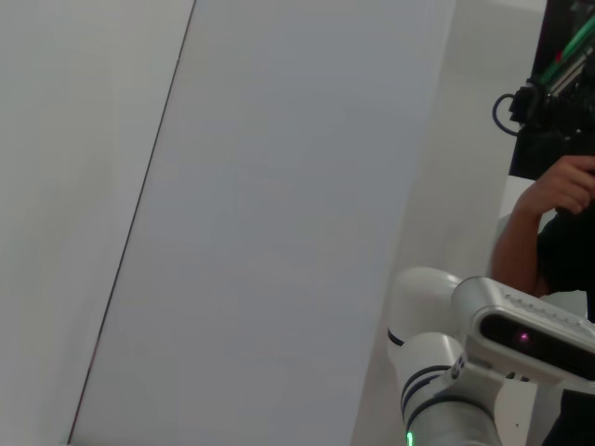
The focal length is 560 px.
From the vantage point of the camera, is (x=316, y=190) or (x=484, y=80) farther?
(x=484, y=80)

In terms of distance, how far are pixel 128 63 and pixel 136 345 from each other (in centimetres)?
36.8

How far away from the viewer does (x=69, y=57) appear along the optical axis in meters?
0.580

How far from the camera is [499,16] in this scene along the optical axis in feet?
4.163

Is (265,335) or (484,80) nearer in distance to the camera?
(265,335)

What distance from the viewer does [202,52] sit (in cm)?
79.8

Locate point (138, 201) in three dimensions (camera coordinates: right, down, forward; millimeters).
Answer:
(-211, -34, 789)

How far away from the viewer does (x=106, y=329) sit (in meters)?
0.770

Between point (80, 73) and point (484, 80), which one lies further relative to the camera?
point (484, 80)

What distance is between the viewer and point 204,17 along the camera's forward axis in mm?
803

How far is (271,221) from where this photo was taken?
782 mm

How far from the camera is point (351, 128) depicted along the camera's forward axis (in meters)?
0.786

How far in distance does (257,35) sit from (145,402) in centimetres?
52.5

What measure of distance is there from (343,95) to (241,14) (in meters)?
0.183

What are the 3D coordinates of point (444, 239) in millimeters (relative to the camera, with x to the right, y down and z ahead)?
(343, 31, 1268)

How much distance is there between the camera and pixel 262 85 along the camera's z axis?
790 millimetres

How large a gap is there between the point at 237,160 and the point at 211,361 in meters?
0.279

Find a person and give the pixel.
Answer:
[558, 224]
